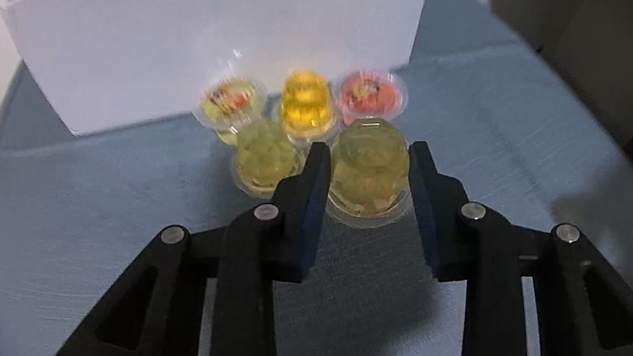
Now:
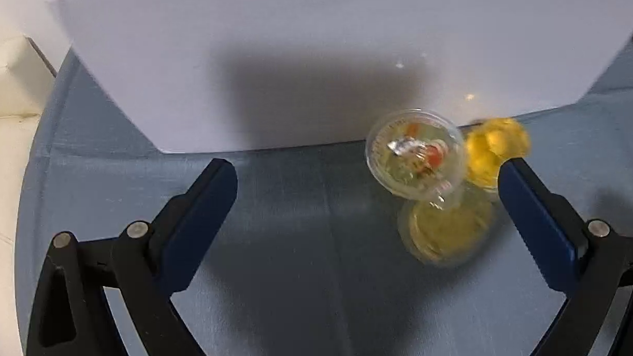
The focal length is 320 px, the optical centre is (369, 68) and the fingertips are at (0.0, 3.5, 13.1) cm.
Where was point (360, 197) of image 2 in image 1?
[204, 148]
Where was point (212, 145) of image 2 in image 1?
[110, 122]
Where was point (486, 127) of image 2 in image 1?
[294, 80]
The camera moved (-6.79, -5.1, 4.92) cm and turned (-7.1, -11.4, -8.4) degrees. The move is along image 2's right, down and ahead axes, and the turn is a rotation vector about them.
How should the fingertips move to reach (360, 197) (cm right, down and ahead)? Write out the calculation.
In image 1: (204, 148)
Lens distortion: large, but it has little effect on this depth
Corrected for the turn = (204, 148) rotated by (7.1, 11.4, 8.4) degrees = (274, 84)
Disparity in y = 84 - 197 = -113 px
Pixels from centre = 84 - 68 = 16 px
Depth = (focal length · move down - pixels from centre · move ahead) / disparity = (320 · (-5.1) - 16 · 4.92) / (-113) = (-1632 - 78.72) / (-113) = -1710.72 / (-113) = 15.1 cm
Right of the camera ≈ -0.5 cm
Down from the camera ≈ 6.4 cm
Offset = (right, down, depth) - fingertips = (-0.5, 6.4, 15.1) - (0.0, 3.5, 13.1) = (-0.5, 2.9, 2.0) cm
Is that point where the fingertips would close? no
